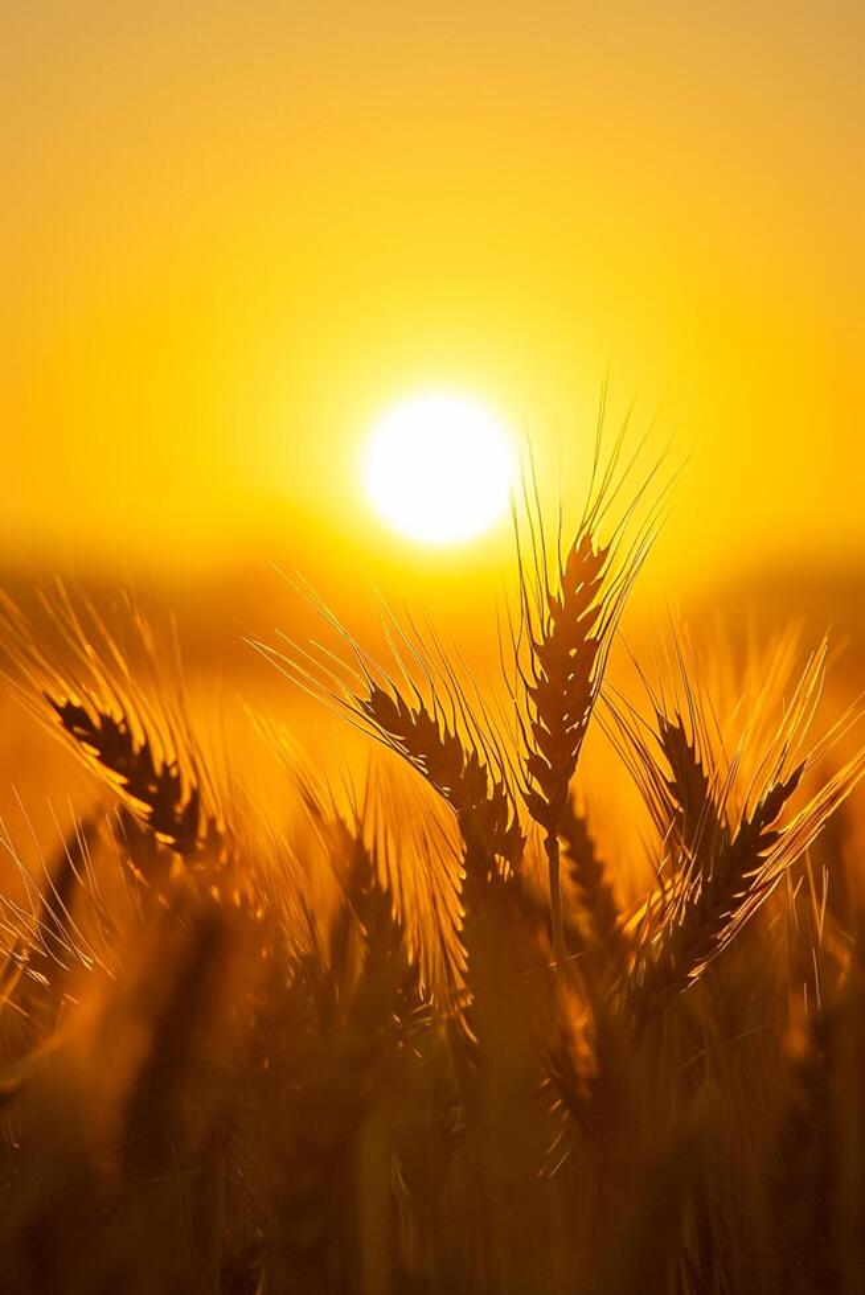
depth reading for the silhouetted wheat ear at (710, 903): 0.49 m
